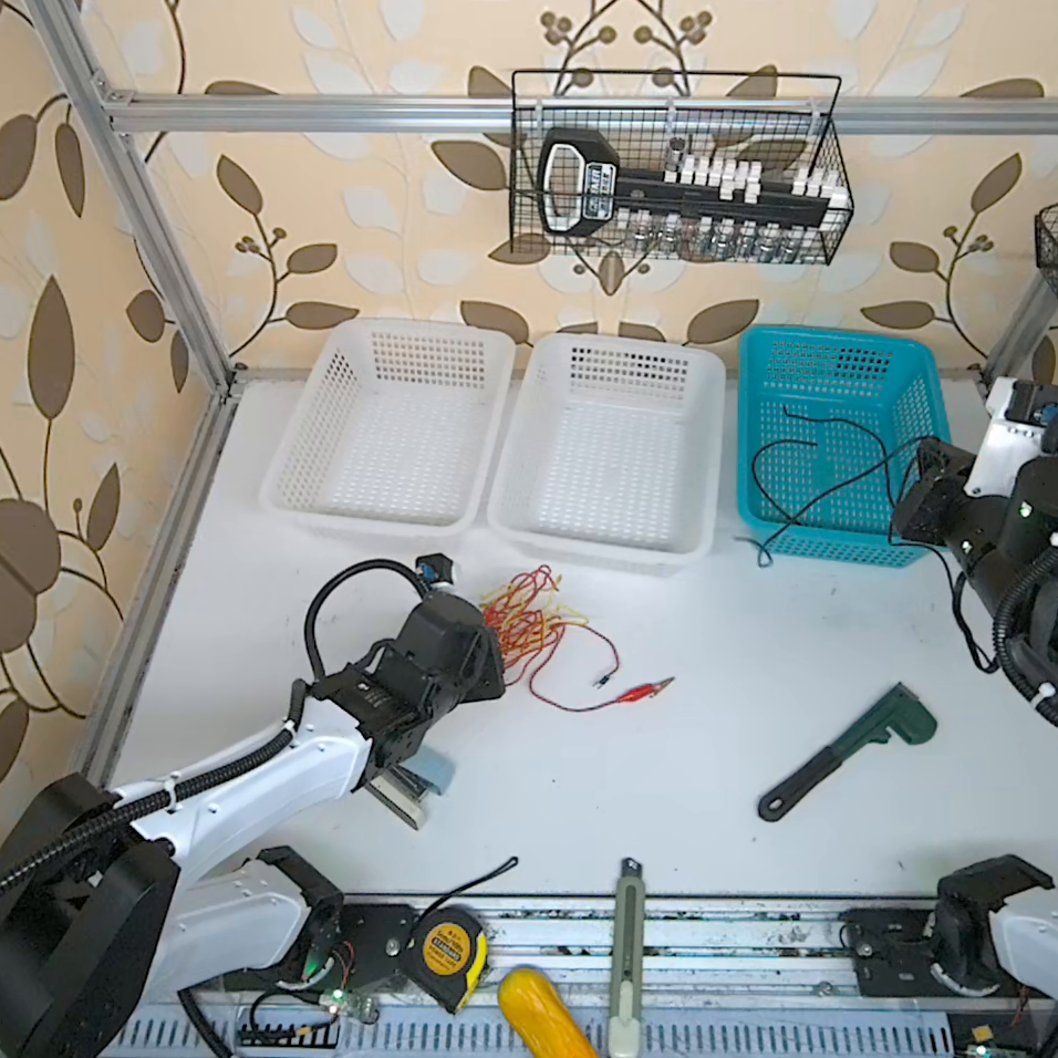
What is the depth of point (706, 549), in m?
0.914
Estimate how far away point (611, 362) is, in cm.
114.1
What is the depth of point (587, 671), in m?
0.931
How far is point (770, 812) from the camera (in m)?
0.824
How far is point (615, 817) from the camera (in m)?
0.828
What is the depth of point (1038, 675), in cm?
49.7
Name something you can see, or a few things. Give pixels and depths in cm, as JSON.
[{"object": "black socket tool set", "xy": [584, 187], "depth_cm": 85.5}, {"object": "yellow black tape measure", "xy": [446, 950], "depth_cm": 72.4}, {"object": "yellow corn cob toy", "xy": [551, 1033], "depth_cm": 68.1}, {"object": "white utility knife", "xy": [629, 890], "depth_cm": 77.9}, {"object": "green black pipe wrench", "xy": [901, 709], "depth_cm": 88.4}]
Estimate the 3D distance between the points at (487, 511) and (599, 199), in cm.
36.7
